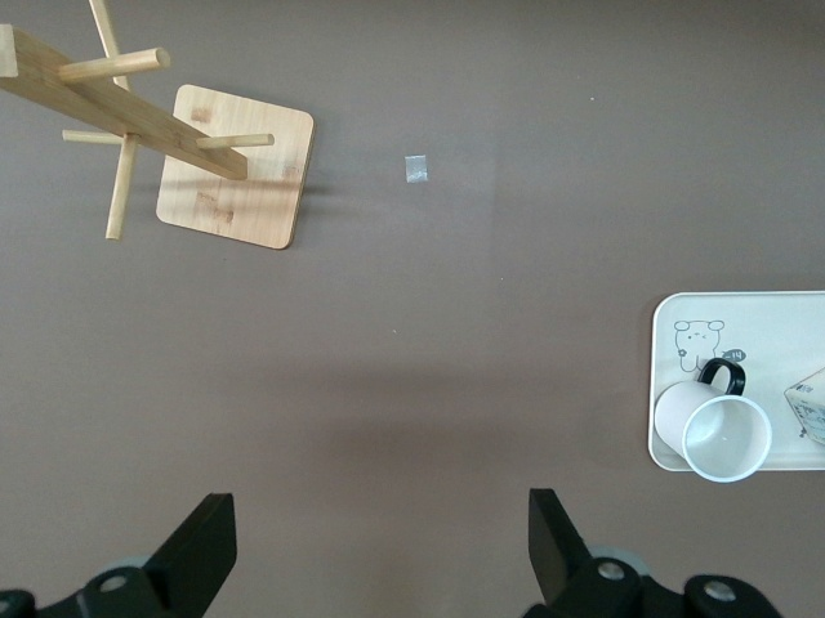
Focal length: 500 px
Looking at the picture, what's the actual width of the cup at (x=714, y=428)?
A: 92 millimeters
B: 137 millimeters
-> A: 92 millimeters
Need depth of the tray at (x=768, y=331) from the camera.
A: 590 millimeters
B: 109 millimeters
C: 191 millimeters
D: 336 millimeters
-> A: 590 millimeters
